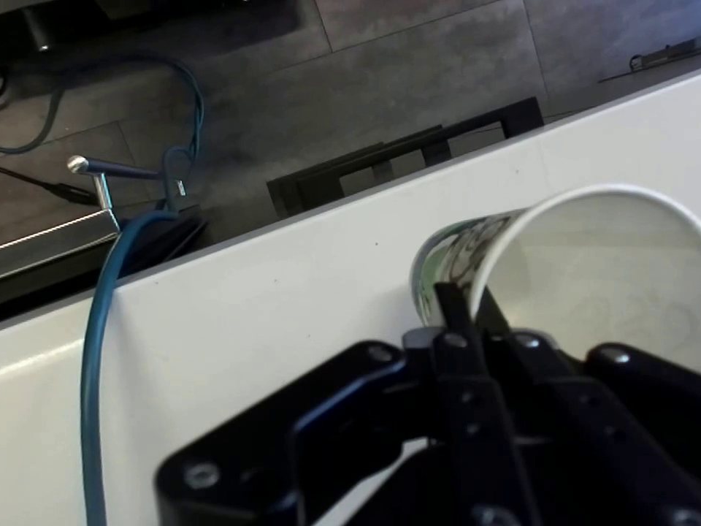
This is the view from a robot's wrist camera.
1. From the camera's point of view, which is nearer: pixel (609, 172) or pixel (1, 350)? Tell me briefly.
Going with pixel (1, 350).
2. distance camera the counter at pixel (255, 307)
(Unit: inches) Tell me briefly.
It's roughly 12.2 in from the lens.
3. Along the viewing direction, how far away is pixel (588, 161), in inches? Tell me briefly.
Roughly 13.4 in.
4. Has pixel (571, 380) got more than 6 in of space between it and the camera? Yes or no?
no
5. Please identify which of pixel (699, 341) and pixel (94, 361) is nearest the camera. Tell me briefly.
It looks like pixel (699, 341) is nearer.
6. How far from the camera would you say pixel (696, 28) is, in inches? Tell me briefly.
About 47.2 in from the camera.
